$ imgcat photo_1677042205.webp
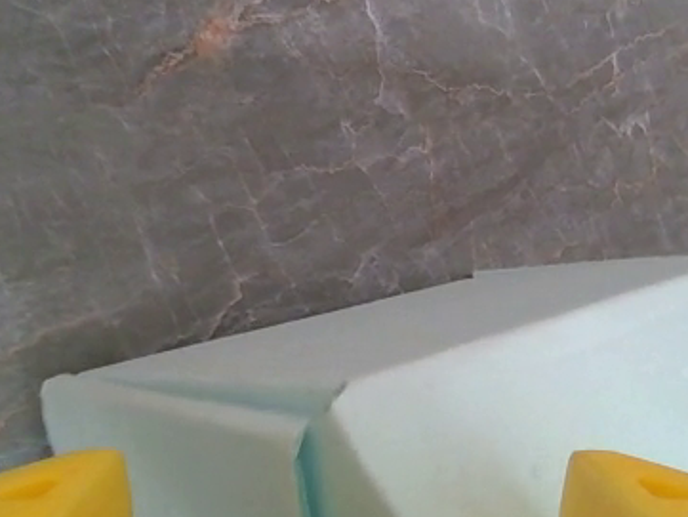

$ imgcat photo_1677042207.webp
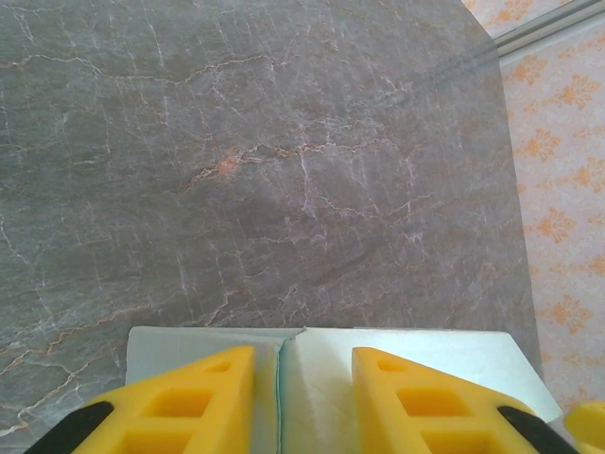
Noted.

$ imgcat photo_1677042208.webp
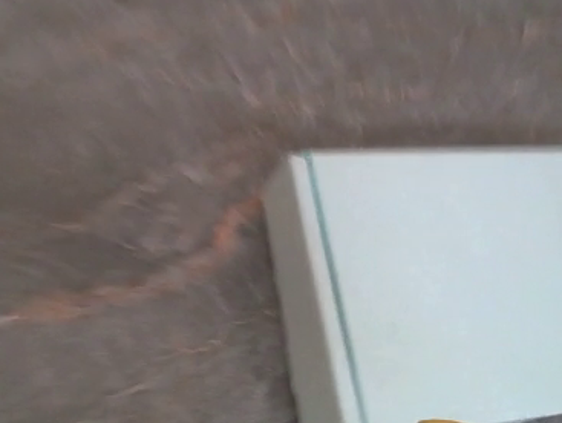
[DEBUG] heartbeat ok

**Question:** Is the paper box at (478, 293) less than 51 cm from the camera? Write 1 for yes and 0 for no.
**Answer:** 1

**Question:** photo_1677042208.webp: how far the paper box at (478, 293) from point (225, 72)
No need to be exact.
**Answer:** About 14 cm, straight-line.

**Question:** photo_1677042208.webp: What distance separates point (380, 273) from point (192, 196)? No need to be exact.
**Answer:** Around 8 cm, point to point.

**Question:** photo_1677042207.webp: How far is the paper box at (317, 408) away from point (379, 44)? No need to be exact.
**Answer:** Estimated: 35 cm.

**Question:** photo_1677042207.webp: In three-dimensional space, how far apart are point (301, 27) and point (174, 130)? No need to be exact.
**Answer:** That's roughly 15 cm.

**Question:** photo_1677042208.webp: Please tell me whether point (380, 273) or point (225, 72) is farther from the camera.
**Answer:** It's point (225, 72).

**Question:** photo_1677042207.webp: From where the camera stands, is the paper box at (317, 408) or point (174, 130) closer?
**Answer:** The paper box at (317, 408) is closer to the camera.

